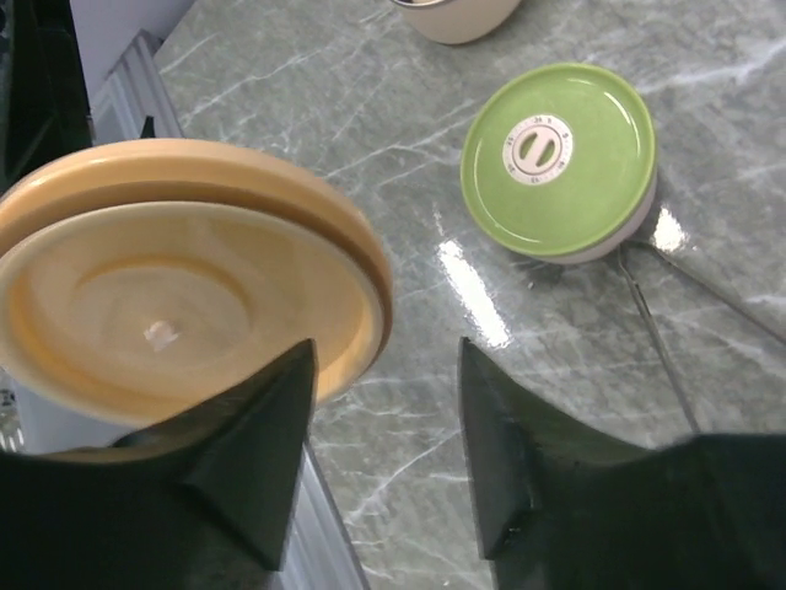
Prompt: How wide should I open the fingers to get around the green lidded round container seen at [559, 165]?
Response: 11.3 cm

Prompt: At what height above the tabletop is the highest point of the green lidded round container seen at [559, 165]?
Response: 7.5 cm

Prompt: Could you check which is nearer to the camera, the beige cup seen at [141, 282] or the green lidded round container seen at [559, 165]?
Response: the beige cup

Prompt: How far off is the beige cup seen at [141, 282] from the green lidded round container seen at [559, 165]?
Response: 23.9 cm

